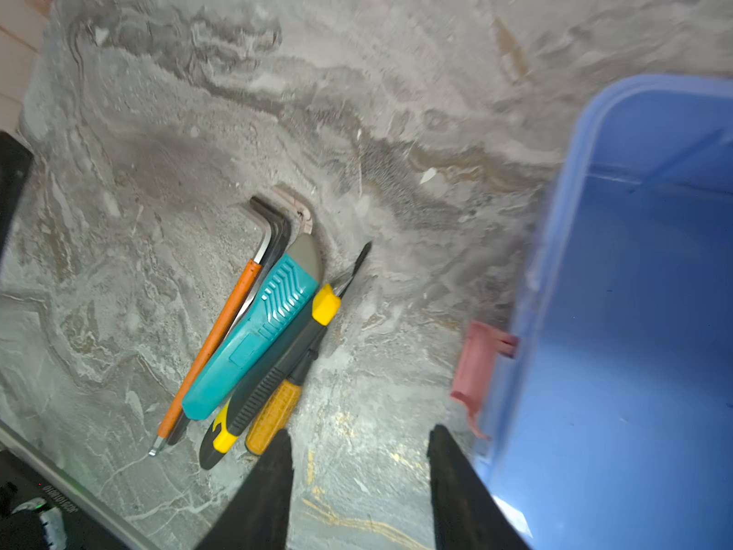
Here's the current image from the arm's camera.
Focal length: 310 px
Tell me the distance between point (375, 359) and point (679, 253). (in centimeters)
Best guess: 19 cm.
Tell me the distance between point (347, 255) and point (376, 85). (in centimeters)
Best guess: 12 cm.
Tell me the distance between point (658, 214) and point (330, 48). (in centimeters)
Best guess: 25 cm.
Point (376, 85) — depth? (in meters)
Point (376, 85) sits about 0.23 m away.
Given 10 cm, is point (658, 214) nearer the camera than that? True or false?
false
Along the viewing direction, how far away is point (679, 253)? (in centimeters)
That's 18 cm.
